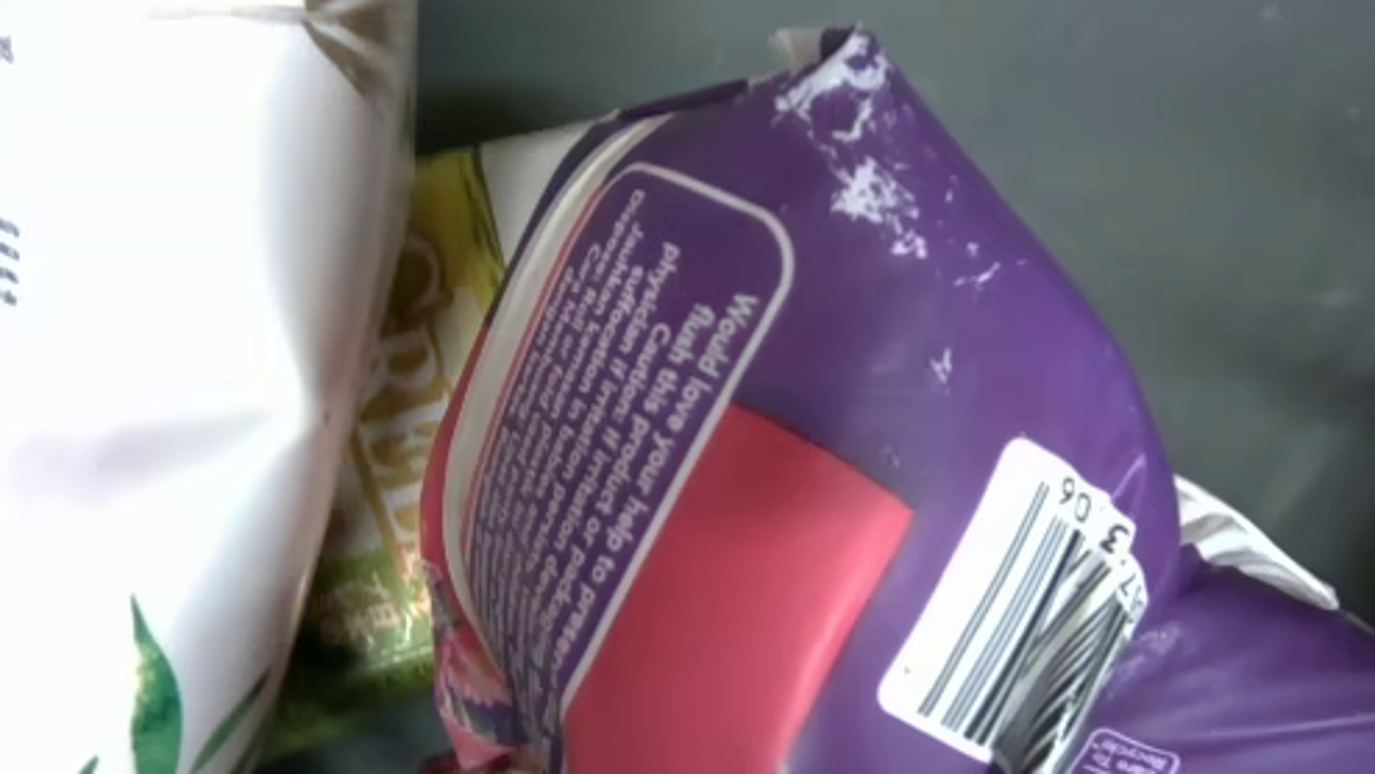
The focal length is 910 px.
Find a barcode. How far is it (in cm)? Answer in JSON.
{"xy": [1034, 608], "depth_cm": 6.6}
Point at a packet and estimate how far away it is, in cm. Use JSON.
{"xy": [800, 519], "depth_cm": 6.2}
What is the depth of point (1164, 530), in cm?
7.3
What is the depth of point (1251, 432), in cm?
15.5
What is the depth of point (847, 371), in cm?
6.2
